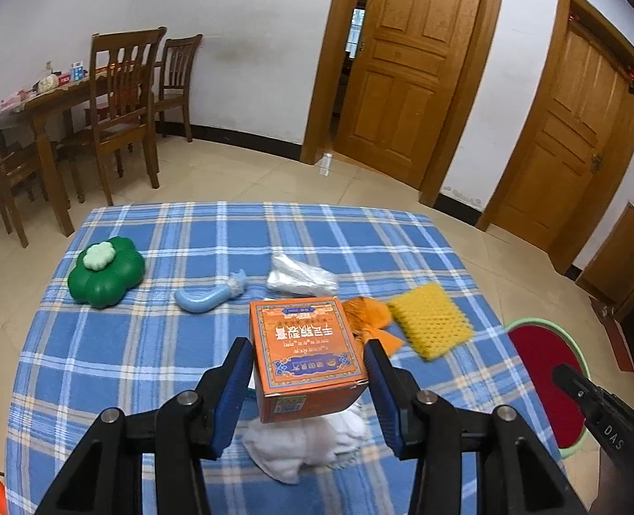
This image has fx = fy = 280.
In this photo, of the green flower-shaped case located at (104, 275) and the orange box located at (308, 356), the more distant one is the green flower-shaped case.
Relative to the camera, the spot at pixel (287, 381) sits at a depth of 98 millimeters.
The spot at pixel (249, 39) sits 1428 millimeters from the camera.
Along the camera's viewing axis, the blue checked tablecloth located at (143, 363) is 190 millimeters out.
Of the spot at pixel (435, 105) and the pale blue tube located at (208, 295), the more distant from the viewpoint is the spot at pixel (435, 105).
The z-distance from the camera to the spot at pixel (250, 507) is 127 millimeters.
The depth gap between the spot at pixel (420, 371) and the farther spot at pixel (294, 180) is 1460 millimeters.
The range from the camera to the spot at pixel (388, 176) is 2038 millimeters.
